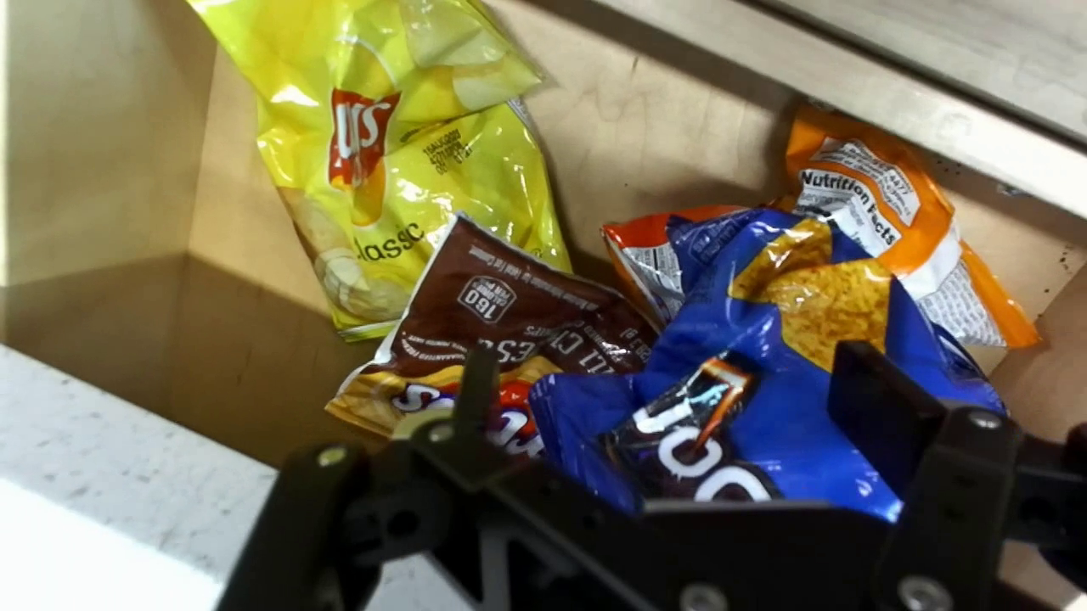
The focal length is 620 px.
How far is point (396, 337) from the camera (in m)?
0.232
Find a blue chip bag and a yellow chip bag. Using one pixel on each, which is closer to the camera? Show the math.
Blue chip bag: pixel (707, 429), depth ≈ 16.3 cm
Yellow chip bag: pixel (391, 79), depth ≈ 21.2 cm
Comparison: 16.3 < 21.2
Closer: blue chip bag
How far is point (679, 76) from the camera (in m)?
0.227
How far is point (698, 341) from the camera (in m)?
0.182
